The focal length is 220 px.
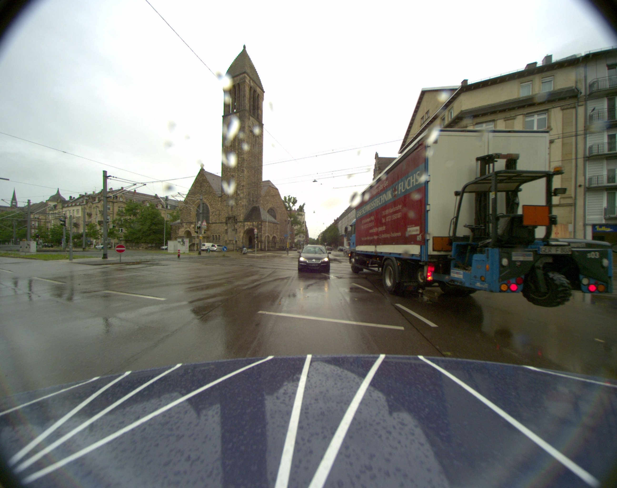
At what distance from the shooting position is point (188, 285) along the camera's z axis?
27.8 feet

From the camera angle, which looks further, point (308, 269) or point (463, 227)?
point (308, 269)

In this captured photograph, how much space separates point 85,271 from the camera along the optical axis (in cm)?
1196

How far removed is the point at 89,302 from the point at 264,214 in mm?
45438

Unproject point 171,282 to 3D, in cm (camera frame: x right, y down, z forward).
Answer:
(-573, 151, 900)

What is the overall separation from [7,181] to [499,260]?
25.5 meters

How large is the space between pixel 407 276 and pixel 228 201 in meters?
52.2

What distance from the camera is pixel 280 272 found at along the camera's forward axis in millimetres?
12098

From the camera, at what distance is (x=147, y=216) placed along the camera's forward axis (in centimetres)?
5615

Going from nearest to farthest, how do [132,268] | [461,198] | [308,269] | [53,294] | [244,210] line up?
1. [461,198]
2. [53,294]
3. [308,269]
4. [132,268]
5. [244,210]

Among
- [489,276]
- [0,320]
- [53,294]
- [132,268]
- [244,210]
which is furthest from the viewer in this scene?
[244,210]

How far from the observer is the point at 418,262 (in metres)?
4.79

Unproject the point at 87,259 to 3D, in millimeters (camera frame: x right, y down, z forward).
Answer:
(-19708, 1125, 19210)

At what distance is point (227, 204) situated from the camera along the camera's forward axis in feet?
170

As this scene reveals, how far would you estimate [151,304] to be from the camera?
5.92 meters

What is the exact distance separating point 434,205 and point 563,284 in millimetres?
2303

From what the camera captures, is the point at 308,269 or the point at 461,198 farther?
the point at 308,269

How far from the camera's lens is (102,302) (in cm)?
617

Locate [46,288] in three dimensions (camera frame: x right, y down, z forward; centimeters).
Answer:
(-980, 157, 806)

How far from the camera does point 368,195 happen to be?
8.52m

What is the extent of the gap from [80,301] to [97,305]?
1.10 meters

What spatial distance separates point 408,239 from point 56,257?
28.5 meters

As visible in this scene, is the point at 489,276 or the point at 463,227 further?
the point at 463,227
